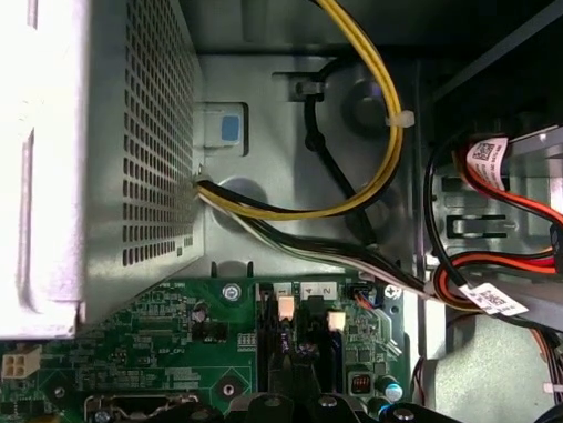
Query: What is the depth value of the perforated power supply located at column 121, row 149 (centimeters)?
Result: 7.7 centimeters
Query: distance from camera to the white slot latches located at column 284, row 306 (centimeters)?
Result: 19.6 centimeters
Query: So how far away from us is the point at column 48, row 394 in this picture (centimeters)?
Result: 19.3 centimeters
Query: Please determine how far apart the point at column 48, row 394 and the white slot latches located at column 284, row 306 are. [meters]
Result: 0.112 meters
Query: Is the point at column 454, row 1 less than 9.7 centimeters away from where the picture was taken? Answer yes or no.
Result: no
